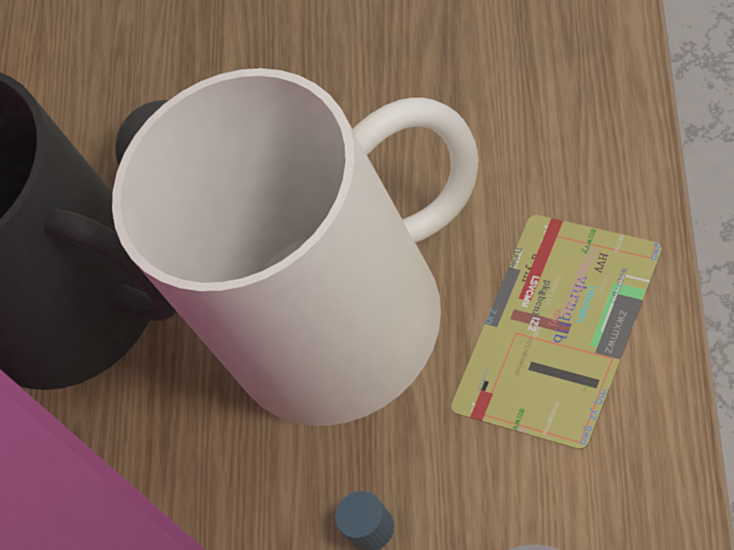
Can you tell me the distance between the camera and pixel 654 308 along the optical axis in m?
0.621

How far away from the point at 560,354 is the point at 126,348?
176mm

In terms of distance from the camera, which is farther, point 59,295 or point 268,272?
point 59,295

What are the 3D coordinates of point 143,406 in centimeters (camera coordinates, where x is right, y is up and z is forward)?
(-8.8, -5.2, 66.5)

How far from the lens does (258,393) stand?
62.7cm

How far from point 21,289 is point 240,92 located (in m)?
0.111

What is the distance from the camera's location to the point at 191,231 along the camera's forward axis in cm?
62.5

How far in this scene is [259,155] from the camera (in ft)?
2.045

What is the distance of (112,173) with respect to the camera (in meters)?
0.724

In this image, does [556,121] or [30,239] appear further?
[556,121]

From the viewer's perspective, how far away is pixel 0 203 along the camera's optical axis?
27.57 inches

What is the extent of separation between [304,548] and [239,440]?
53 millimetres

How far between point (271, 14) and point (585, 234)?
0.608ft

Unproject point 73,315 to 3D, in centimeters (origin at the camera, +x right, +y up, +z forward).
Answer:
(-11.2, -1.6, 64.4)

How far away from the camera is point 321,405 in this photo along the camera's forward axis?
622 mm

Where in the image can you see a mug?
(257, 205)

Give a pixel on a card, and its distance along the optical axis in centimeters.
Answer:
(557,331), 62.7 centimeters

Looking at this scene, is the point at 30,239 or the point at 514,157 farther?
the point at 514,157

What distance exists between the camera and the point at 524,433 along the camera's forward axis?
0.613m
